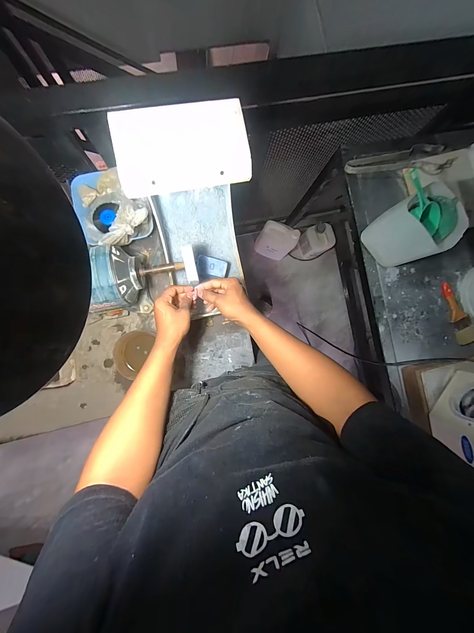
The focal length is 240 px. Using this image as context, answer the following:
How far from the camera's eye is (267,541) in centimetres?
21.0

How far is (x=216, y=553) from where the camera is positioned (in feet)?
0.683

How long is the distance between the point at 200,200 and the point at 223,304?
1.023 feet

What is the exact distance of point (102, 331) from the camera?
2.086 feet

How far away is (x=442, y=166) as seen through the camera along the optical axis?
0.700 m

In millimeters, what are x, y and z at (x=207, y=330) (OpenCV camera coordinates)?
(-82, 38, 663)

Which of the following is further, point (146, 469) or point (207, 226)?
point (207, 226)

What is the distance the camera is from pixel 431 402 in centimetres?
64.8

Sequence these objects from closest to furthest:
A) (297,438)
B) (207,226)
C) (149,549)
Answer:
(149,549) < (297,438) < (207,226)

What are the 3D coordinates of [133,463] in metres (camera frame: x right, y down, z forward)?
(-0.150, 0.213, 0.348)

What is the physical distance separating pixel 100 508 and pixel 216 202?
2.102 ft

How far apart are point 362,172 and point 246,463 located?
2.628 feet

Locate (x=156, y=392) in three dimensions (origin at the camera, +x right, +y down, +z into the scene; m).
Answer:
(-0.140, 0.132, 0.417)

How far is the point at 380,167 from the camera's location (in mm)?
702

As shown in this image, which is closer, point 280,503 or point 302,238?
point 280,503

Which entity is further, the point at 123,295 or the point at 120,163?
the point at 123,295

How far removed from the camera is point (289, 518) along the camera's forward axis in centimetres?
22.2

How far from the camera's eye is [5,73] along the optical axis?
1.541 meters

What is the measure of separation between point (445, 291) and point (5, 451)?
2059mm

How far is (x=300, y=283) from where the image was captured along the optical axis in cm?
142.8

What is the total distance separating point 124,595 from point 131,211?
0.579 m

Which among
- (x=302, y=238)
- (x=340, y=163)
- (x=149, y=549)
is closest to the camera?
(x=149, y=549)

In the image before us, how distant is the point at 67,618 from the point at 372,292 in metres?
0.819
